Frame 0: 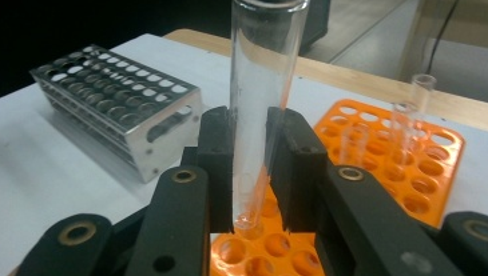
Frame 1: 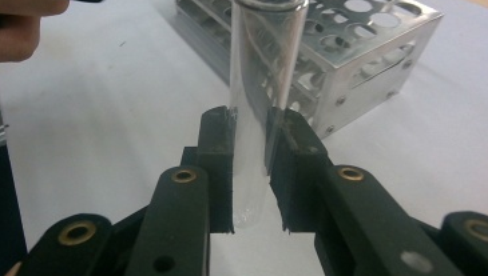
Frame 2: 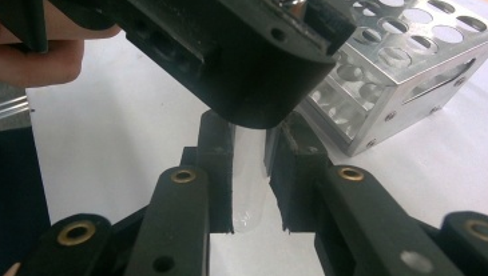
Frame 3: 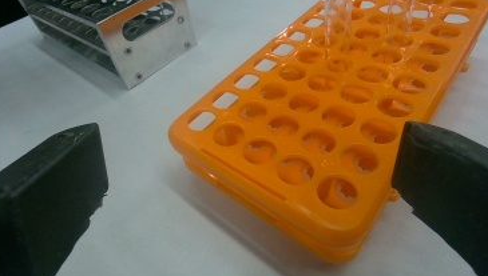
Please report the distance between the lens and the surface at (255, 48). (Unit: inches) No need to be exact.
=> Somewhere near 13 inches.
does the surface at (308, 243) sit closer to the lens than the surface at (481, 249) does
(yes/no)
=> no
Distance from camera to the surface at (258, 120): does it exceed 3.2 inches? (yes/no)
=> yes
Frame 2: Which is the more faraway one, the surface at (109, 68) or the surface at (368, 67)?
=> Farther: the surface at (109, 68)
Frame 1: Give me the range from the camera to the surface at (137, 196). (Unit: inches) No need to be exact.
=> Roughly 8 inches.
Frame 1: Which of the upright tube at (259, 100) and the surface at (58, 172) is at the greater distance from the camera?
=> That's the surface at (58, 172).
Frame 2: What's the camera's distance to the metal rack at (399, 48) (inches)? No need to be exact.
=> 7 inches, roughly.
